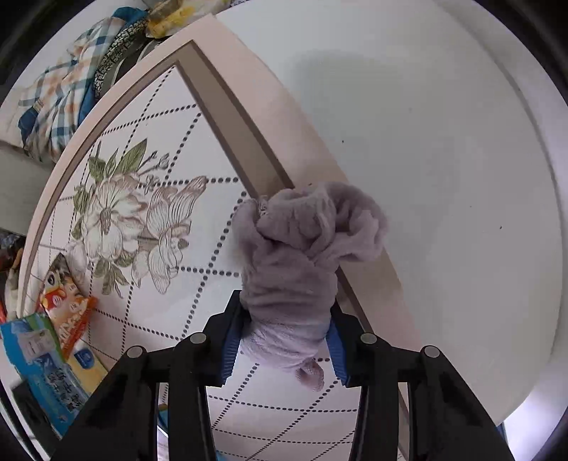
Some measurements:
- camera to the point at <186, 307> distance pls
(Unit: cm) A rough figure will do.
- 14 cm
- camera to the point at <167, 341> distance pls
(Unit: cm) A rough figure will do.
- 14 cm
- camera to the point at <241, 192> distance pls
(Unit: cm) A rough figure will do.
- 12 cm
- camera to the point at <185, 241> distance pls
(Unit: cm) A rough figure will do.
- 13 cm
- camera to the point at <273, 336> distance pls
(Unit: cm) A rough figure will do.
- 9 cm
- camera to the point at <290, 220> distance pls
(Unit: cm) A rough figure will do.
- 9 cm
